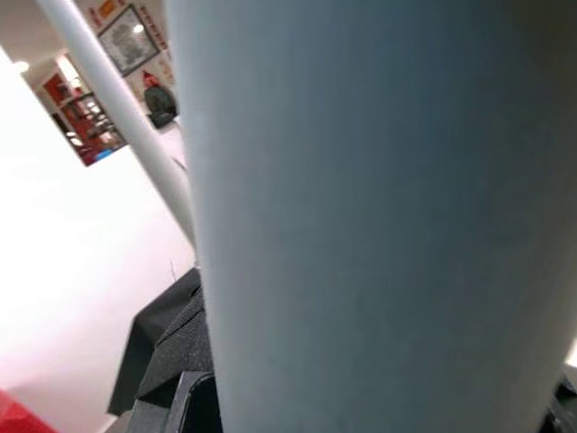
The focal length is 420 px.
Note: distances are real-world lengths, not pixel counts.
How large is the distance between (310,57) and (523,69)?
0.064ft

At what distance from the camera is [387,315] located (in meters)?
0.048

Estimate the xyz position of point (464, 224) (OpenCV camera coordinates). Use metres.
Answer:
(0.018, 0.001, 0.044)

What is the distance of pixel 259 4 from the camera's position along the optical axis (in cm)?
3.7

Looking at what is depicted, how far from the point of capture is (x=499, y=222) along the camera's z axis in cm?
4.4

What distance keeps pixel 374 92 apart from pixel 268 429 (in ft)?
0.158

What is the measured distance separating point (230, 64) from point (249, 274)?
0.078ft

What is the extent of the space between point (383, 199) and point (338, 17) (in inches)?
0.71

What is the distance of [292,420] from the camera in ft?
0.189

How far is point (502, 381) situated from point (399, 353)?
0.045ft

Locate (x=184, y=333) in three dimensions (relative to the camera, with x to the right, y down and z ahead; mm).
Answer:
(-18, 21, 75)

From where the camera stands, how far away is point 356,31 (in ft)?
0.122

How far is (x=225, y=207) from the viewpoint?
4.8 centimetres

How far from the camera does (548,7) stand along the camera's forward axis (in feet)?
0.109

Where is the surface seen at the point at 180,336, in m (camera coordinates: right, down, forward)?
(-0.019, 0.021, 0.074)

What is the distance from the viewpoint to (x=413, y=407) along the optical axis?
53mm

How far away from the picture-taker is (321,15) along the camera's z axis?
0.037m

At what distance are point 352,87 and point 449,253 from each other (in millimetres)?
21
